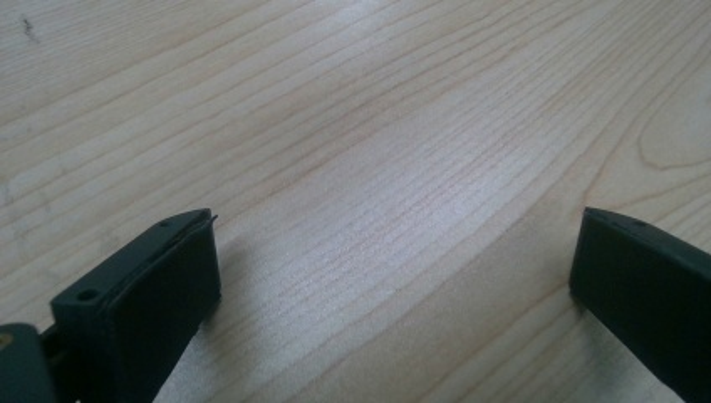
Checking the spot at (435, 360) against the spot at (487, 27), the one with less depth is the spot at (435, 360).
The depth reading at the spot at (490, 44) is 5.2 inches.
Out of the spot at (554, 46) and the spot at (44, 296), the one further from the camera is the spot at (554, 46).
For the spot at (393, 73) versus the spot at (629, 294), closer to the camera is the spot at (629, 294).
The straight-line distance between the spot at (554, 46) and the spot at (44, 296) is 7.1 inches.
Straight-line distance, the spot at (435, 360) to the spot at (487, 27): 4.7 inches.
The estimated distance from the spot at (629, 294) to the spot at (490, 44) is 3.9 inches.
